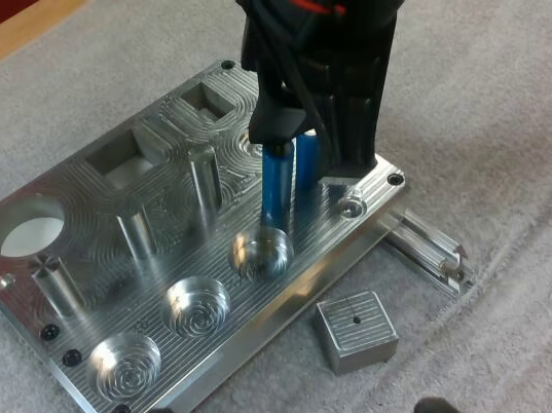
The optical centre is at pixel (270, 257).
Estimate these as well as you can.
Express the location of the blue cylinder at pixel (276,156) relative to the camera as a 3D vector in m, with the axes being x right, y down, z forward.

(0.004, -0.057, 0.353)

